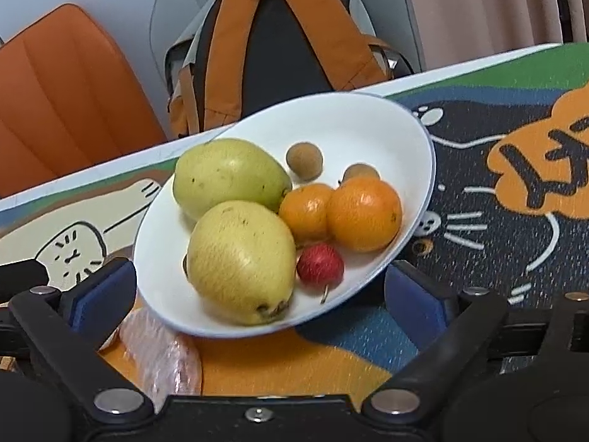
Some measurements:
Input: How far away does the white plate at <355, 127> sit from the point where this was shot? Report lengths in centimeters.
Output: 32.8 cm or so.
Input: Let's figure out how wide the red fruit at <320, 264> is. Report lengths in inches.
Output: Close to 1.0 in.
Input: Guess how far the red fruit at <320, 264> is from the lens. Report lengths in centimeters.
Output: I'd estimate 24.3 cm.
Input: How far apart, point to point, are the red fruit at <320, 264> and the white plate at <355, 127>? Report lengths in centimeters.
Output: Estimated: 12.0 cm.
